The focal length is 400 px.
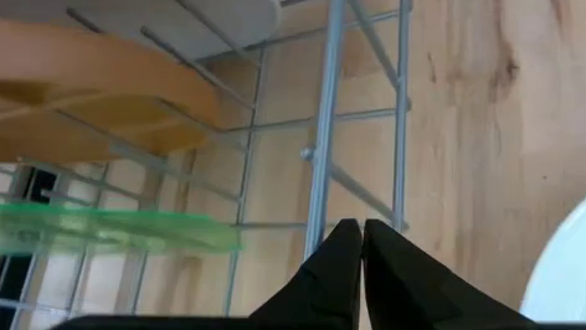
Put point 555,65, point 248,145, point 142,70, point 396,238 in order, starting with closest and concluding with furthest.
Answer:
point 396,238 < point 142,70 < point 555,65 < point 248,145

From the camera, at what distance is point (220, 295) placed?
297 mm

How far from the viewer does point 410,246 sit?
3.34 inches

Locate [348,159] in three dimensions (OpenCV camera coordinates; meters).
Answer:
(0.039, -0.004, 0.280)

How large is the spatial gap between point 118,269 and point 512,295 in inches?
12.15

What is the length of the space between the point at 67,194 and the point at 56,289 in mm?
96

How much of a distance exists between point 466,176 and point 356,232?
0.169 metres

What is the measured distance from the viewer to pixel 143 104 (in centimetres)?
23.3

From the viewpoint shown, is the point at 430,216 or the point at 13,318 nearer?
the point at 430,216

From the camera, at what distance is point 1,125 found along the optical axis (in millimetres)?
234

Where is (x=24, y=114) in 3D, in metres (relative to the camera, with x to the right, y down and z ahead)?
(-0.147, -0.027, 0.225)

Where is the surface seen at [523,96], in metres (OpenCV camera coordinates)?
(0.139, -0.042, 0.235)

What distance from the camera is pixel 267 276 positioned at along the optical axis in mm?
283

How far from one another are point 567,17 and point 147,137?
0.278 m

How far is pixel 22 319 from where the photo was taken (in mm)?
386

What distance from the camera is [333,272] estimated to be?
2.87 inches

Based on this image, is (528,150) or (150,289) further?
(150,289)

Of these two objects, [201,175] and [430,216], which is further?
[201,175]

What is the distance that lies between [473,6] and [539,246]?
16.4 cm

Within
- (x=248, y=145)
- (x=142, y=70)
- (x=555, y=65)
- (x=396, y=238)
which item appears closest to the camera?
(x=396, y=238)

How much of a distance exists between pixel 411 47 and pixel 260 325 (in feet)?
0.920

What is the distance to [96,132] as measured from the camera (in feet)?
0.847

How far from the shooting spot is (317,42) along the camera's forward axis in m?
0.327
